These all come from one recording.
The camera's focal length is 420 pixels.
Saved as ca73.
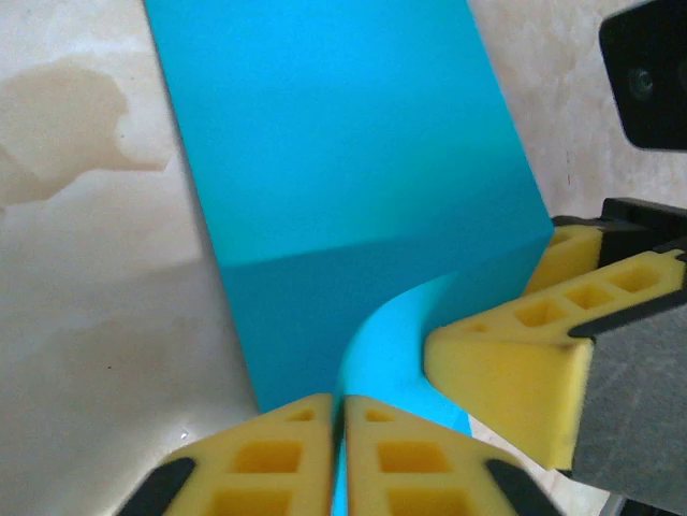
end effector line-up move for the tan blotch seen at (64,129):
Left by 6.2 cm; up by 5.7 cm
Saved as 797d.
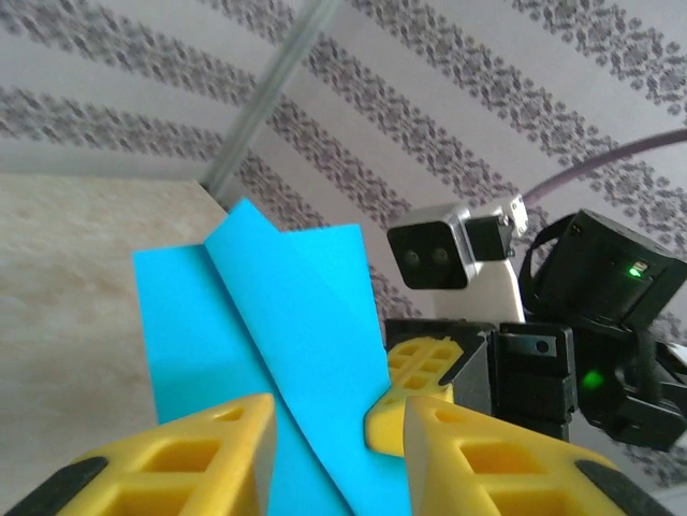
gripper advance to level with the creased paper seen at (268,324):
4.9 cm
